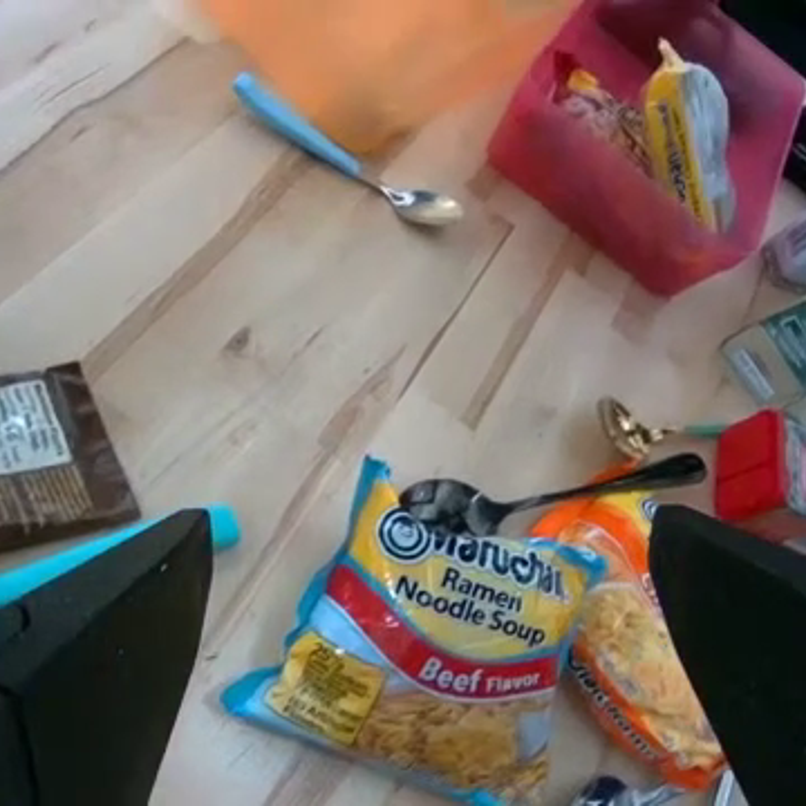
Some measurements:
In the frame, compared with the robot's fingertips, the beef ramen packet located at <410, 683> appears lower.
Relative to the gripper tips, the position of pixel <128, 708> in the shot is lower.
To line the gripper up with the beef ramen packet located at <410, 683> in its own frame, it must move 5.5 inches down.
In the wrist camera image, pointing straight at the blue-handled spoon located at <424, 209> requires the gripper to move up.
